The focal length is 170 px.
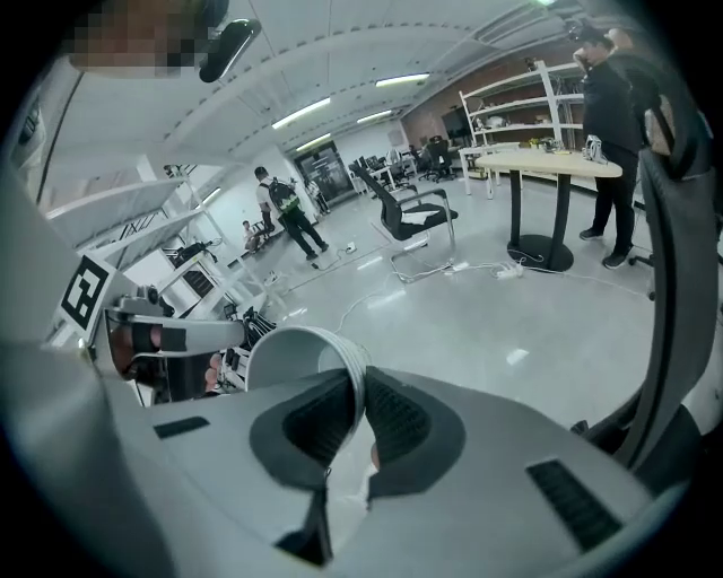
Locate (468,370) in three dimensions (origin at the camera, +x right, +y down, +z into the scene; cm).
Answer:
(51.0, 41.7, 68.8)

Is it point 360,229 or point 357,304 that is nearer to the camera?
point 357,304

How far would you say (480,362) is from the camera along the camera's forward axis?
0.687 meters

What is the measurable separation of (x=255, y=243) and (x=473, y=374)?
5.425 m

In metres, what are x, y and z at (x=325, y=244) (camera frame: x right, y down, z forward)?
(-0.597, -0.661, 2.742)

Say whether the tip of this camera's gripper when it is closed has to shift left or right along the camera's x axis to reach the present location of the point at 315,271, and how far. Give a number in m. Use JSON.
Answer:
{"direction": "left", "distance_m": 0.620}

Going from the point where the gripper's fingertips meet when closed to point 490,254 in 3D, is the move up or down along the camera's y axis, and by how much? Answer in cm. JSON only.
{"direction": "up", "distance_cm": 29.8}

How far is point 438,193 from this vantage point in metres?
0.949

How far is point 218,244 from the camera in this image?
144.2 centimetres

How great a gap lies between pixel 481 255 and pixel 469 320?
0.673 m

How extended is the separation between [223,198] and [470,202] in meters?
5.924

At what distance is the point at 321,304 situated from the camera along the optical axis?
1599mm

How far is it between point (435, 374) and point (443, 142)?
4535 mm

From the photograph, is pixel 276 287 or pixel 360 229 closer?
pixel 276 287

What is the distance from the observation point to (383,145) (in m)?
4.882

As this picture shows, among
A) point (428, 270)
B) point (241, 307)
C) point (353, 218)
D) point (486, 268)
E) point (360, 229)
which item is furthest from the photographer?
point (353, 218)

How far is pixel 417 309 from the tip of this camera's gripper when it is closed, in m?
1.079

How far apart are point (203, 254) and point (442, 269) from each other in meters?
2.105

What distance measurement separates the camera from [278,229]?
183.46 inches

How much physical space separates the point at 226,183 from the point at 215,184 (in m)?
0.358

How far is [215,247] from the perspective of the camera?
1.403 meters

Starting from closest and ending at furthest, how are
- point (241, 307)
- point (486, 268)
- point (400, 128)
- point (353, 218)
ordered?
1. point (486, 268)
2. point (241, 307)
3. point (353, 218)
4. point (400, 128)

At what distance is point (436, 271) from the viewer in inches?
51.80

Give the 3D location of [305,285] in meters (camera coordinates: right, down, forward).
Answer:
(-0.701, 0.010, 2.052)

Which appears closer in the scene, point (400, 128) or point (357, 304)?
point (357, 304)

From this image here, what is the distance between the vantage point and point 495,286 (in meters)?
0.968

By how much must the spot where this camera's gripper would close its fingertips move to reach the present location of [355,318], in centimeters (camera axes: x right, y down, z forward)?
(-4.4, 21.1, 117.0)
